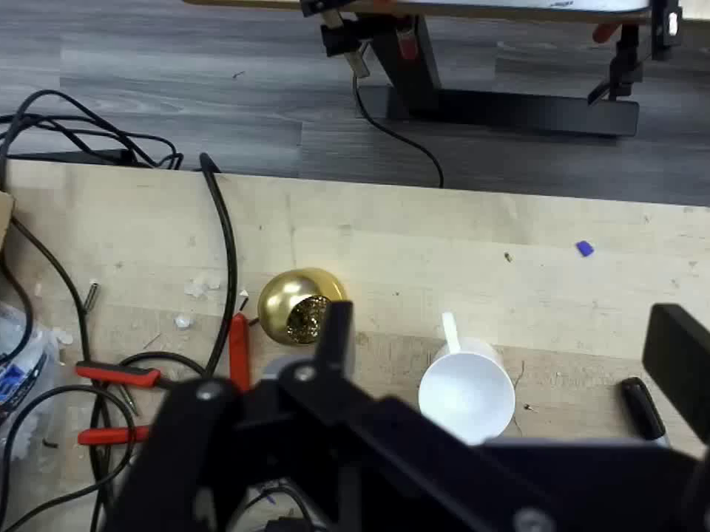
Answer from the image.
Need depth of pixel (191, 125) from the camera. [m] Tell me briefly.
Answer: The camera is separated from pixel (191, 125) by 1.558 metres.
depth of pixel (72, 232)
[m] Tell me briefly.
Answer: Pixel (72, 232) lies at roughly 0.574 metres from the camera.
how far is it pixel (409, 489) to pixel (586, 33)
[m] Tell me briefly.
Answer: Measured in 3D, the distance from pixel (409, 489) to pixel (586, 33) is 1.497 metres.
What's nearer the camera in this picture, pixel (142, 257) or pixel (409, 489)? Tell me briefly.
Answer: Of pixel (142, 257) and pixel (409, 489), the lower depth value goes to pixel (409, 489).
